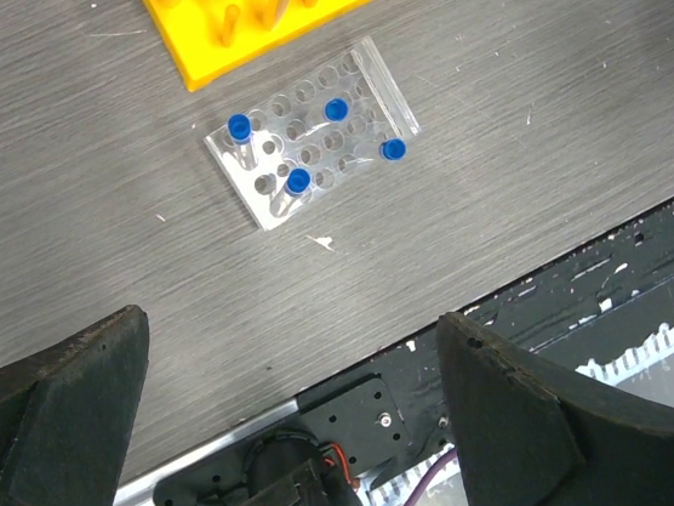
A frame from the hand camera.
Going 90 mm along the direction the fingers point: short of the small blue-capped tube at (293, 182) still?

Yes.

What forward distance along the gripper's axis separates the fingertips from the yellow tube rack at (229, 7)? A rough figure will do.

Roughly 21 cm.

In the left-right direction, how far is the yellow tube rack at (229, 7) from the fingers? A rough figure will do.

4 cm left.

